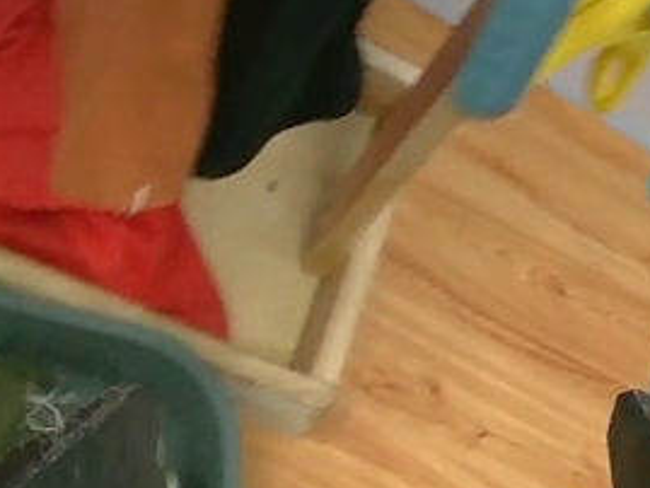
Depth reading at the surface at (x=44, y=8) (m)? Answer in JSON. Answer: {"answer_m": 0.58}
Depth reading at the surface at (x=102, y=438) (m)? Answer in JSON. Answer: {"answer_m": 0.13}
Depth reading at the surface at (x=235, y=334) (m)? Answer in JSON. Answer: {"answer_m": 0.58}
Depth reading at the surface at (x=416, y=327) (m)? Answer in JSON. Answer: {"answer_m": 0.64}
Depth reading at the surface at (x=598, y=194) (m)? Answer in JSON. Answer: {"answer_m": 0.74}
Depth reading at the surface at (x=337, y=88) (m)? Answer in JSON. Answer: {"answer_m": 0.31}
